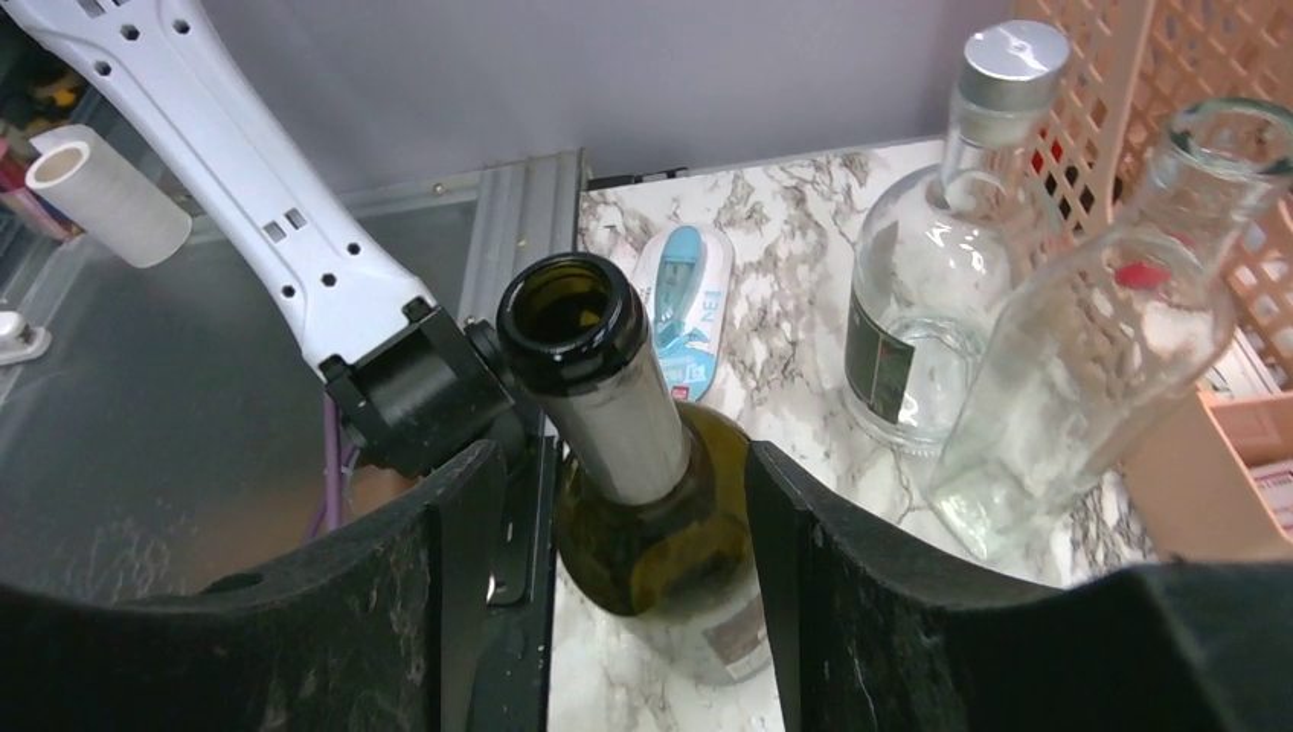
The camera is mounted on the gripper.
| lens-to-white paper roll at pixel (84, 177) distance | 56.9 centimetres |
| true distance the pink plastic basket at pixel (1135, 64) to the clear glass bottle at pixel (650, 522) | 31.1 centimetres |
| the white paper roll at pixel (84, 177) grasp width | 6.8 centimetres |
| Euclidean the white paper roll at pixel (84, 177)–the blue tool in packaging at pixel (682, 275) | 53.2 centimetres |
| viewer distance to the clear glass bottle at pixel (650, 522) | 17.9 centimetres |
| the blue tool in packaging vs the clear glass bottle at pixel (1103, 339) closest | the clear glass bottle |
